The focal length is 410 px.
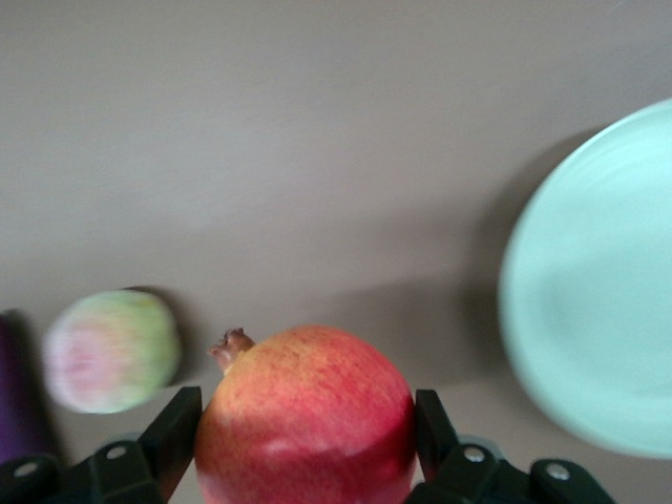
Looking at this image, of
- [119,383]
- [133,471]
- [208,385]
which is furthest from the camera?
[208,385]

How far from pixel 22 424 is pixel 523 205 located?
1.302 ft

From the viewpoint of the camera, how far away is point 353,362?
136 mm

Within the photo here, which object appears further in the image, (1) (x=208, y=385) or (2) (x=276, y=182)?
(1) (x=208, y=385)

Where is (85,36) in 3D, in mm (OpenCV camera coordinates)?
(-174, -149, 276)

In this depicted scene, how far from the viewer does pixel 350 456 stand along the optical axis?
0.390 ft

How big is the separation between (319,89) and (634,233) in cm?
22.7

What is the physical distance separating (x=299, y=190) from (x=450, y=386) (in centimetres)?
17.7

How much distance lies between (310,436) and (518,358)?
0.189 m

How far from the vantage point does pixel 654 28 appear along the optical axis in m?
0.249

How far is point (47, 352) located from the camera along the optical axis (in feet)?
1.038

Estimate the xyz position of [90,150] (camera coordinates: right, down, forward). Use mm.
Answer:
(-178, -74, 289)

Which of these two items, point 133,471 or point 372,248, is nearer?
point 133,471

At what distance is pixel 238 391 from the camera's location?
5.17 inches

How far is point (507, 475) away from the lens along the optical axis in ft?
0.345

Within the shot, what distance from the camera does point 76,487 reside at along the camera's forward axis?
10.2 centimetres

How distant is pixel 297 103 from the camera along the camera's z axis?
273mm

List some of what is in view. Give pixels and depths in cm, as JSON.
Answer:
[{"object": "red pomegranate", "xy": [305, 415], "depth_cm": 12.1}]
